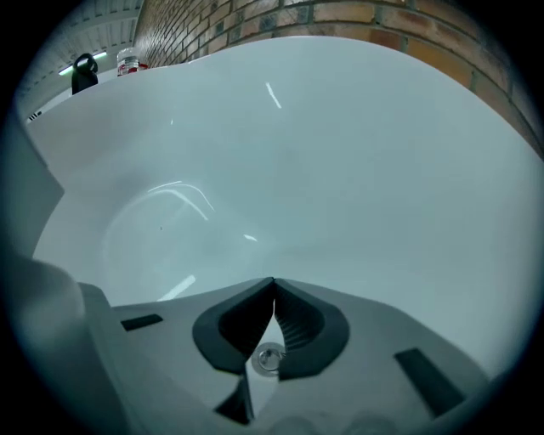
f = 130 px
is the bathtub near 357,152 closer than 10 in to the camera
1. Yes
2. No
1
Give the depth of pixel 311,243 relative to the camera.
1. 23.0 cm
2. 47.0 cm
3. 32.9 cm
1
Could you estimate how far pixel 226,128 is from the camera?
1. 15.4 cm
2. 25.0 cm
2
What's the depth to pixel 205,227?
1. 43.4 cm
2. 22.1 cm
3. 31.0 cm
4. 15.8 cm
3
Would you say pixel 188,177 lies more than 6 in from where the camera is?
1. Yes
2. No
1
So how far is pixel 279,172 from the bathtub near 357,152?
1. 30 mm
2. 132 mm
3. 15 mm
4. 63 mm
2
